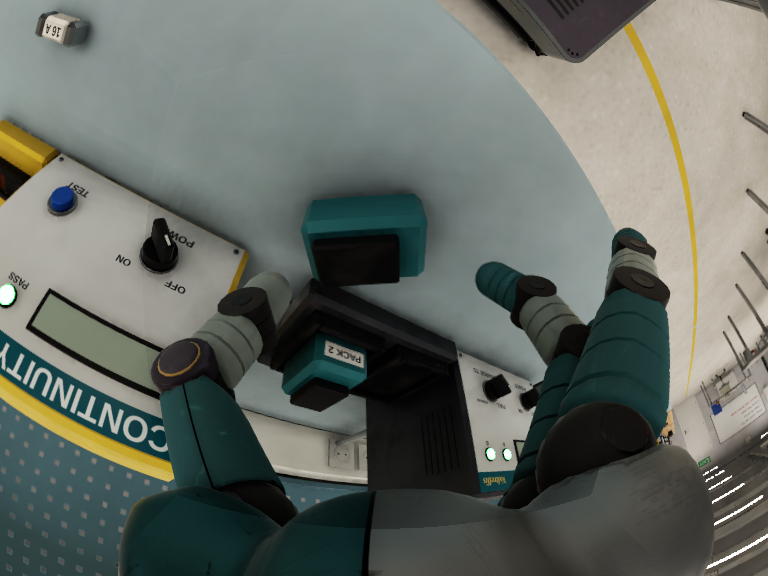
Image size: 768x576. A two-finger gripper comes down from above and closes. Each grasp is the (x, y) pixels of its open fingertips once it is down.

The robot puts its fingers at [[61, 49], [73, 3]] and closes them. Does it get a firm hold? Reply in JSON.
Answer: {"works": true}

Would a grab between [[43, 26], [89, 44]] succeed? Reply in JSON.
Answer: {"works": true}

